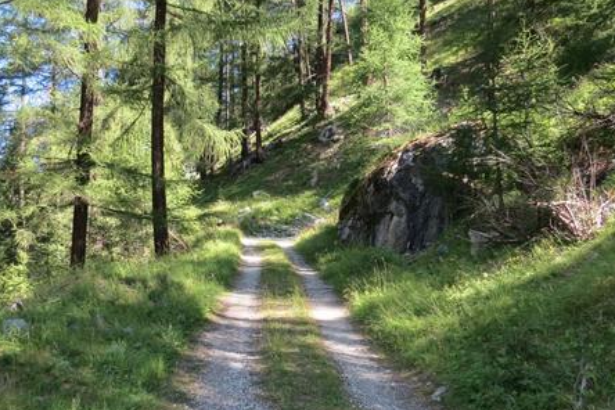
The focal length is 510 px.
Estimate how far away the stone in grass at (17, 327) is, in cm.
661.1
